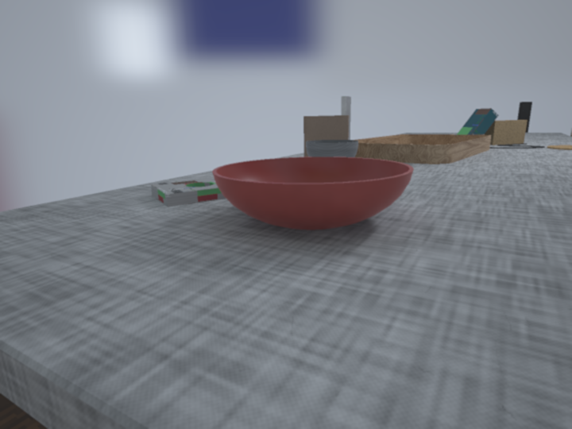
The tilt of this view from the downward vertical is 75°.
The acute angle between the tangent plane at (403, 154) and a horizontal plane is 90°.
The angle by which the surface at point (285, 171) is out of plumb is 27°.
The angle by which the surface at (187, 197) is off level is 90°.
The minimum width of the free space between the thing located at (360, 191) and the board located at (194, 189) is 4.8 centimetres.
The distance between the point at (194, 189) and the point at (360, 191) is 21.1 centimetres.
